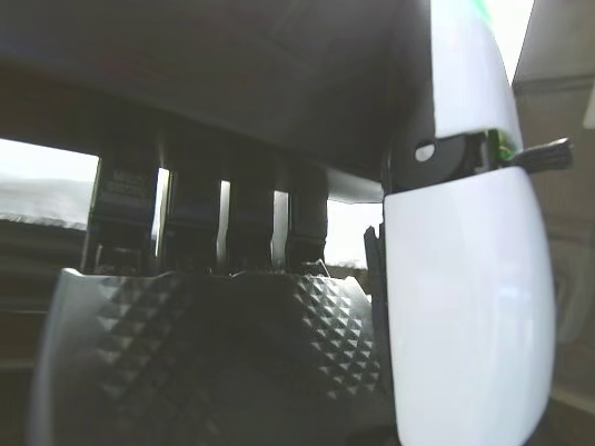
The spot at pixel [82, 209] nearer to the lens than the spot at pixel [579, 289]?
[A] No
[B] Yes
B
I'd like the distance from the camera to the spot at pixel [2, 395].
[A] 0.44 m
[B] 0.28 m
A
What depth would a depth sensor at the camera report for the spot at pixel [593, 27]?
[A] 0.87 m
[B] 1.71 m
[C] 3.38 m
B
